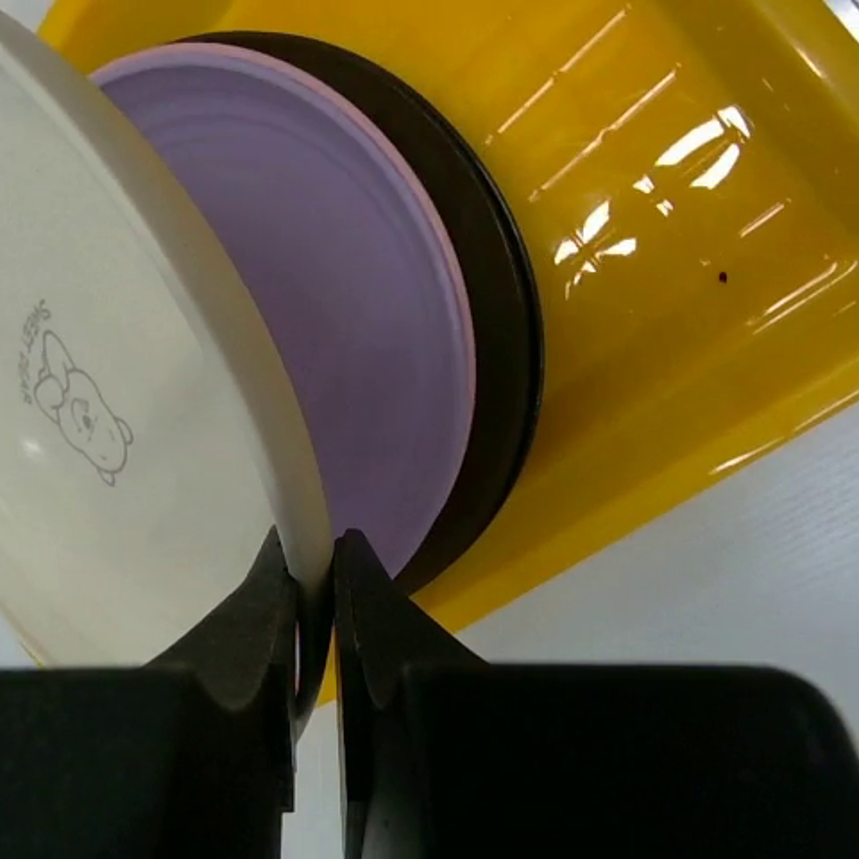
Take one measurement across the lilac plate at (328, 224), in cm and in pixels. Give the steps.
True span ~ 14.6 cm
Opposite edges: (211, 45), (449, 490)
Apparent span = sqrt((449 - 211)**2 + (490 - 45)**2) = 505 px
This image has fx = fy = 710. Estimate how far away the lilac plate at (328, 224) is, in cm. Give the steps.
Depth = focal length * true span / apparent span = 710 * 14.6 / 505 = 20.5 cm
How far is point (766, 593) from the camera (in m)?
0.248
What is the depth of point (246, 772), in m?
0.062
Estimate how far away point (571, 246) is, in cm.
24.2
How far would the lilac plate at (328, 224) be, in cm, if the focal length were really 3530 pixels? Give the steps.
Depth = focal length * true span / apparent span = 3530 * 14.6 / 505 = 102.1 cm
